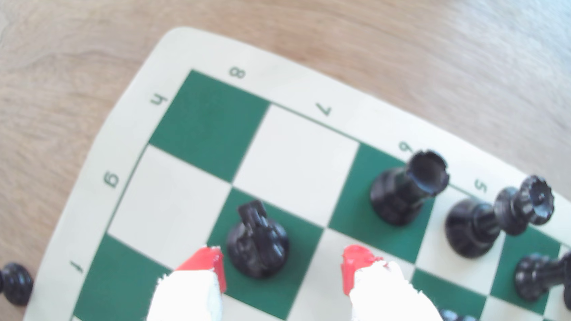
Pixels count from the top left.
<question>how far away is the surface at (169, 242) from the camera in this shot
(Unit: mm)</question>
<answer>144</answer>
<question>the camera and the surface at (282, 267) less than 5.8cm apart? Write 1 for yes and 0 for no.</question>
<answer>0</answer>
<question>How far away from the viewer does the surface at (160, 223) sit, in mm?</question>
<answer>146</answer>
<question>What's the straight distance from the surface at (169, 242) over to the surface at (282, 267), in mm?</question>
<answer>42</answer>
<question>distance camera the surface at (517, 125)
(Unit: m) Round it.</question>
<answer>0.17</answer>
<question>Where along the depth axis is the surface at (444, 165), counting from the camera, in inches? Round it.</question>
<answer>5</answer>
